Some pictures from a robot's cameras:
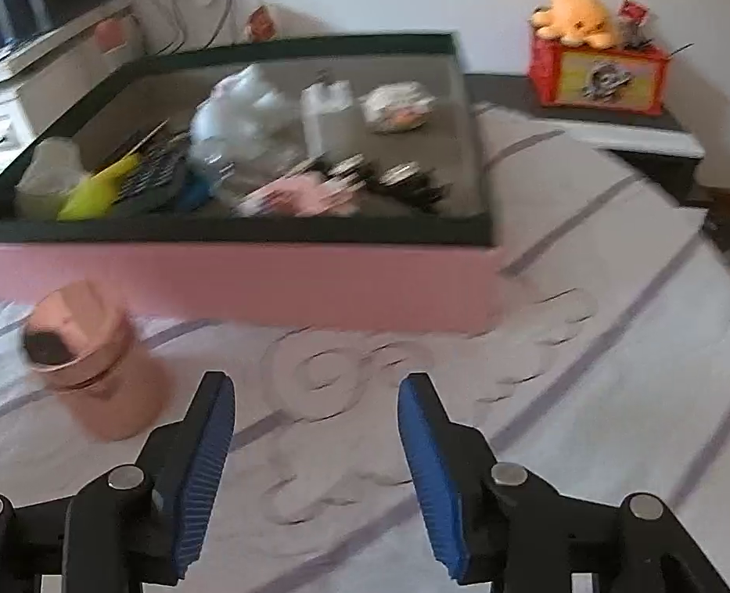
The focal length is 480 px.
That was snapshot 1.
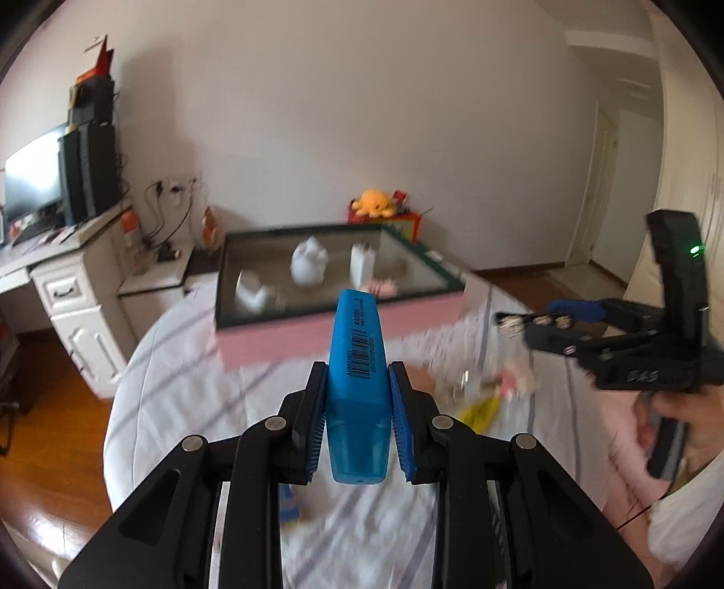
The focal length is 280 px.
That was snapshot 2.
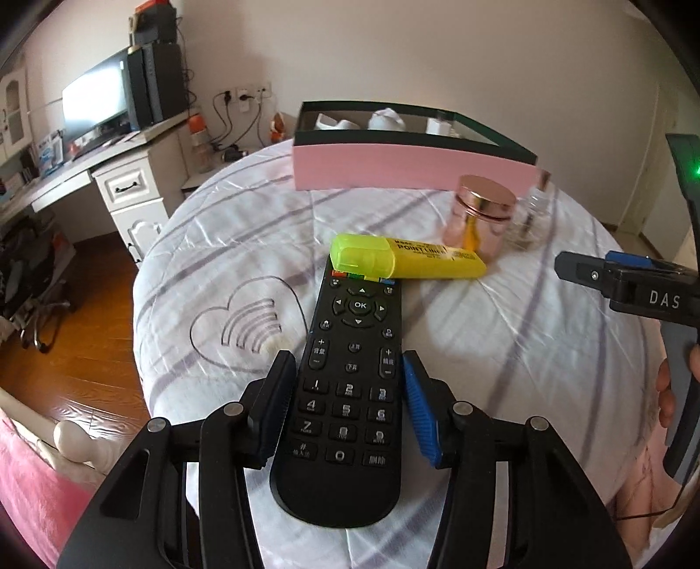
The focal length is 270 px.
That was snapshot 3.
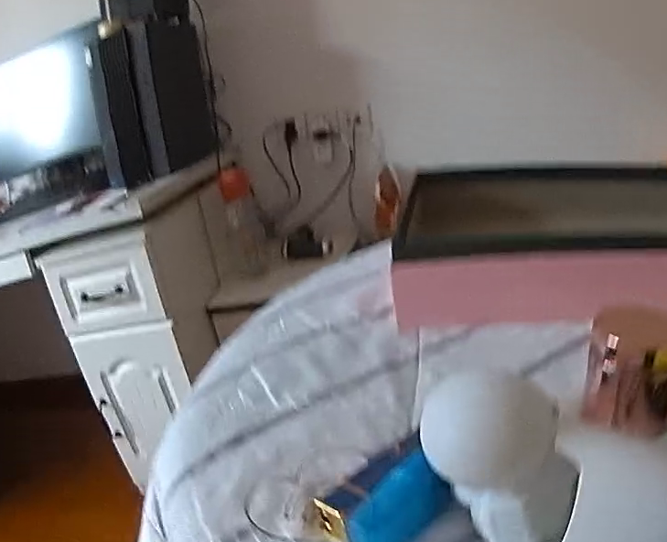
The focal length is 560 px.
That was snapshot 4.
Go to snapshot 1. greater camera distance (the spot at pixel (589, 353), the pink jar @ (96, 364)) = spot at pixel (589, 353)
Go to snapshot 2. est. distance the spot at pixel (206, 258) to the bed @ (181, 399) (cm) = 108
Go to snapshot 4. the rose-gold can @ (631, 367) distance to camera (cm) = 22
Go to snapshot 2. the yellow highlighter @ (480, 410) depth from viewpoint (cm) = 21
